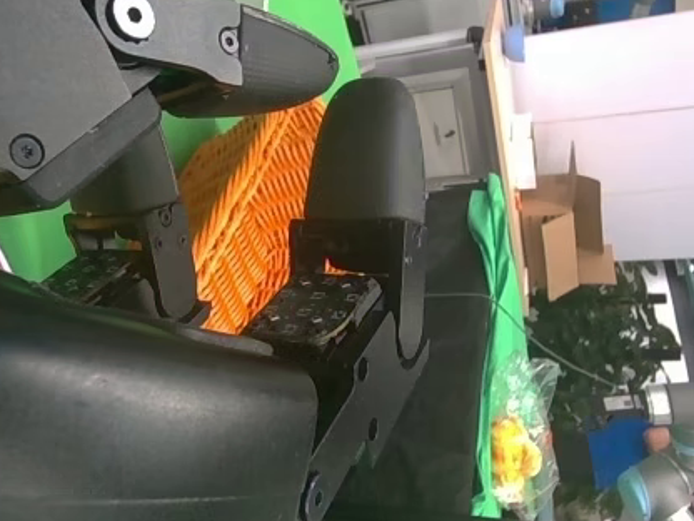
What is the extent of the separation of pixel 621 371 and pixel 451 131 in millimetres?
3213

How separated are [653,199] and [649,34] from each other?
799 mm

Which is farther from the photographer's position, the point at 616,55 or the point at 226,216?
the point at 616,55

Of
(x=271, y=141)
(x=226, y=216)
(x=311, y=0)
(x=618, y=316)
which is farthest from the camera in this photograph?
(x=618, y=316)

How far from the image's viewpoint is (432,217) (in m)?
1.425

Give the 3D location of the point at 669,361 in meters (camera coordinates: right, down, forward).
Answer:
(2.474, 0.770, 5.058)

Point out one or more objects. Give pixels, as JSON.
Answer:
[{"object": "basket", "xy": [247, 204]}]

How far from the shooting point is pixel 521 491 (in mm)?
1104

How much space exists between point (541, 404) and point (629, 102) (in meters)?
1.936

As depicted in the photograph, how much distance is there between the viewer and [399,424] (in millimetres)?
1057

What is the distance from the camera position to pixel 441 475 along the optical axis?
97.6 cm

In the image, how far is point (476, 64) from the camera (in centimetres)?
241.5

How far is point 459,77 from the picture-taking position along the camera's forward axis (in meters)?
2.427

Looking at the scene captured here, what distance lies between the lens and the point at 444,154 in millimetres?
2595

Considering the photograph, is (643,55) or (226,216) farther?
(643,55)

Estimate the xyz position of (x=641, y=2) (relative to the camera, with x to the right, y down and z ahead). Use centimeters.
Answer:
(140.4, -123.1, 304.8)

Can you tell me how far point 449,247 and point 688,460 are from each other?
701 millimetres

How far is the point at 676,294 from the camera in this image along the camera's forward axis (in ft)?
17.565
